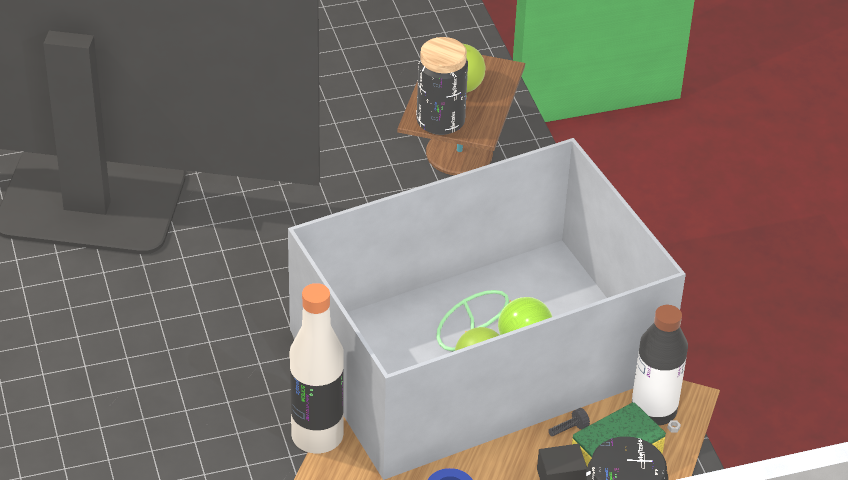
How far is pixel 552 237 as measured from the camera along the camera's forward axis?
106.11 inches

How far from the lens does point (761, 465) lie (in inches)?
71.06

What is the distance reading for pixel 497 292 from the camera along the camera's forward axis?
2.632 m

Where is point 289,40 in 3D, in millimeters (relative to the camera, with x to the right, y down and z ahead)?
(-158, -235, 2508)

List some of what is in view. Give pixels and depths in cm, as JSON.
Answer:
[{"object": "bottle", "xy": [661, 366], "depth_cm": 242.0}, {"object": "jar", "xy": [442, 86], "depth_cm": 263.6}]

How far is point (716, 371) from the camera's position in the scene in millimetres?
3813

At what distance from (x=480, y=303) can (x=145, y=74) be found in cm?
49.4

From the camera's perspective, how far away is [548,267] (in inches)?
105.17

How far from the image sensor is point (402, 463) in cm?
241.6

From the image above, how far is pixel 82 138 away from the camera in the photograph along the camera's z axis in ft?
8.616

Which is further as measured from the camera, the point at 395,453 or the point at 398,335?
the point at 398,335

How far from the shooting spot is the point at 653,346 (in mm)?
2413

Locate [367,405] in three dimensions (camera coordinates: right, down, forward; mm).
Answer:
(-63, 186, 2390)

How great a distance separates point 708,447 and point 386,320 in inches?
16.56

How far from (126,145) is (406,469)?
1.860 feet

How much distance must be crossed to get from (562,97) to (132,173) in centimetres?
163.6

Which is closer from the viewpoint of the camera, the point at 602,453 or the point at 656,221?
the point at 602,453

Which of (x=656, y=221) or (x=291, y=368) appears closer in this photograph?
(x=291, y=368)
